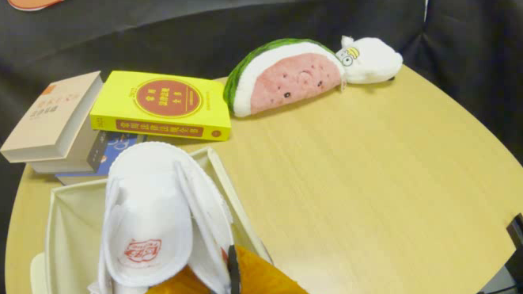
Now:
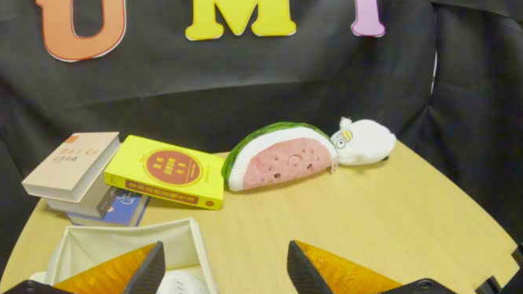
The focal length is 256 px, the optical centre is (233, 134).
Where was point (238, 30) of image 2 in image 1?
out of view
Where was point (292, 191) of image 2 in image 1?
[303, 112]
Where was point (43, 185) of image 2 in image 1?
[24, 147]
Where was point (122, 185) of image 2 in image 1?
[112, 126]
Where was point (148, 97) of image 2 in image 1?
[128, 30]
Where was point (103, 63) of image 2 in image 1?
[73, 3]
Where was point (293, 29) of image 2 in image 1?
out of view
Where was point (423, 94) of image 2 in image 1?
[417, 21]
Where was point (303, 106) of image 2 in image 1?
[298, 28]
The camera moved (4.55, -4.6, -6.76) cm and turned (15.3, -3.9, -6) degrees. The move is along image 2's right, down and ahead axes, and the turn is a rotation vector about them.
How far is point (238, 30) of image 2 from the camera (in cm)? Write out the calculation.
Match in image 1: out of view, so can't triangulate
Depth ≈ 72.4 cm
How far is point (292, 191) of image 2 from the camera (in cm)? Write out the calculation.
Match in image 1: (303, 112)
Lens distortion: too large to triangulate
Depth ≈ 59.8 cm
